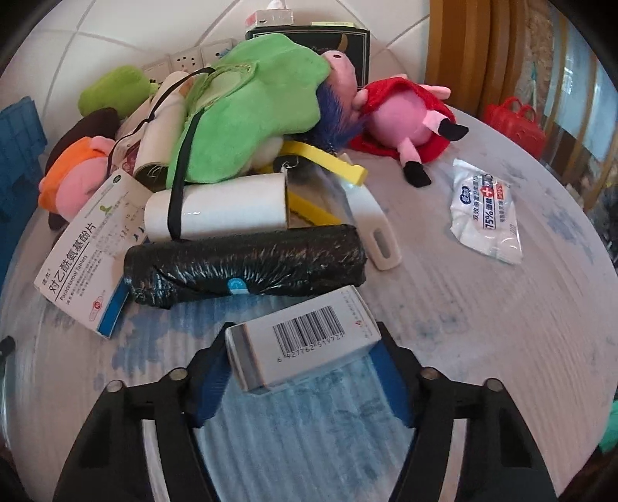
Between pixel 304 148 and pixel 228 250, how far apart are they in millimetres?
92

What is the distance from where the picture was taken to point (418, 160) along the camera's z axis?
200 mm

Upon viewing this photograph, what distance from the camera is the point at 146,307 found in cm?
12.8

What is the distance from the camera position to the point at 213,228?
0.421 feet

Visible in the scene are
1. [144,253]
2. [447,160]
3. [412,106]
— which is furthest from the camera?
[447,160]

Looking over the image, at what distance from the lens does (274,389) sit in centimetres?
8.9

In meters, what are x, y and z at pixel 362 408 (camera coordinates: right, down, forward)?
(0.026, 0.067, 0.092)

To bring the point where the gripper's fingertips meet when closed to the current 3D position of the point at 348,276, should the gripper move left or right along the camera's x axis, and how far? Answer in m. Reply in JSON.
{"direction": "right", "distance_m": 0.020}

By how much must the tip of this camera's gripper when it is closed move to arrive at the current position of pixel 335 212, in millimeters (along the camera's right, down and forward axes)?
(21, -73, 39)

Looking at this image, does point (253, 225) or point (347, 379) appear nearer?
point (347, 379)

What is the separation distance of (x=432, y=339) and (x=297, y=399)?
0.247 ft

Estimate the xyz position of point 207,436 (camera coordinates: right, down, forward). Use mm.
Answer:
(-47, 83, 84)

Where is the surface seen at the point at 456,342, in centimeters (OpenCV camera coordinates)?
(8.3, 4.4, 10.6)

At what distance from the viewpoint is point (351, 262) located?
0.370 ft

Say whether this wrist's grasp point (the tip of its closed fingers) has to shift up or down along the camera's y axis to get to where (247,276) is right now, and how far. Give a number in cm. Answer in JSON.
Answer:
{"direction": "up", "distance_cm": 3.0}

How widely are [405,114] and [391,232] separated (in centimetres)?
14.0

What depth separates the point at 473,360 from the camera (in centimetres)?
9.8

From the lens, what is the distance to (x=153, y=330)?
119 mm

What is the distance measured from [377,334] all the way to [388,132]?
0.670 feet

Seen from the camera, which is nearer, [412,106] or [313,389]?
[313,389]

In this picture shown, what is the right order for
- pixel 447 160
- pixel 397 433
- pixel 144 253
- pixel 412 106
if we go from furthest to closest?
1. pixel 447 160
2. pixel 412 106
3. pixel 144 253
4. pixel 397 433

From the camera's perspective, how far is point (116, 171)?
138mm

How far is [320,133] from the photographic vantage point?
6.31 inches

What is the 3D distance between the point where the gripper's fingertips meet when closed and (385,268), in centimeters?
5.8

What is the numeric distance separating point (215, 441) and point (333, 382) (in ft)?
0.214
